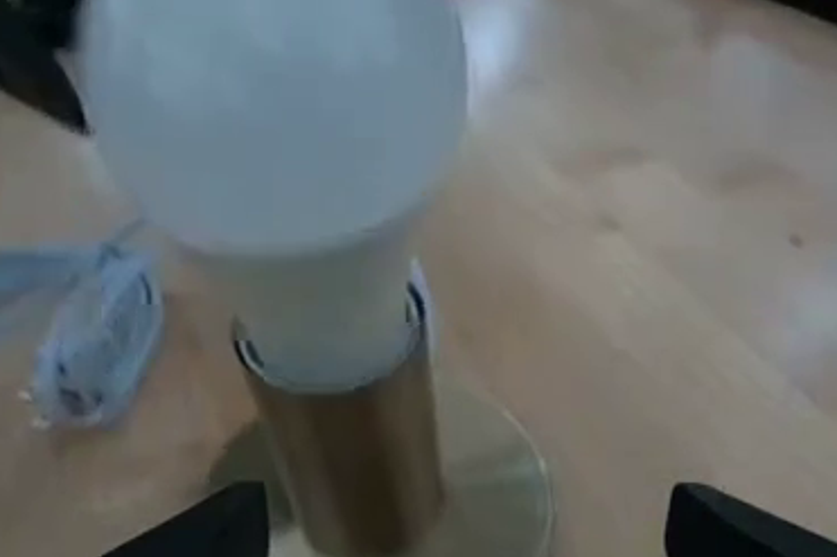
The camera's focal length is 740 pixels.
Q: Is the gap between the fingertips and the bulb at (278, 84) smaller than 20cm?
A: Yes
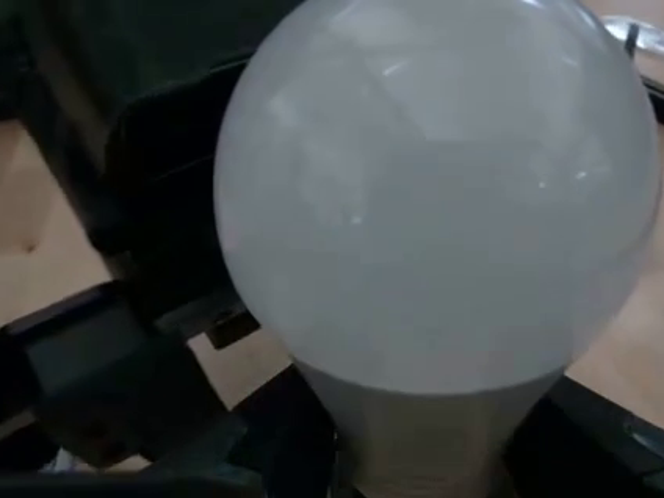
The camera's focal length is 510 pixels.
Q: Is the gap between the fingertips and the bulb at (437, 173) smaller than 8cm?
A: Yes
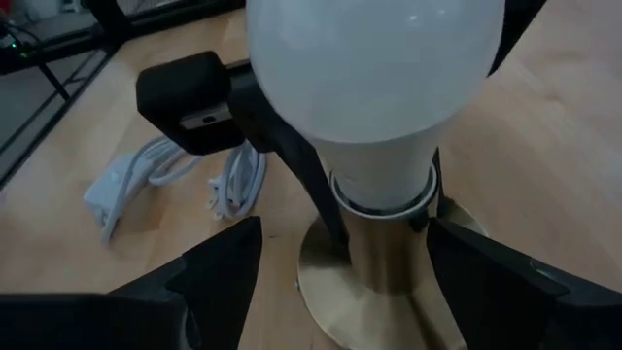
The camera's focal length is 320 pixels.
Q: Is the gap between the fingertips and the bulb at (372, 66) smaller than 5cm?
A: No
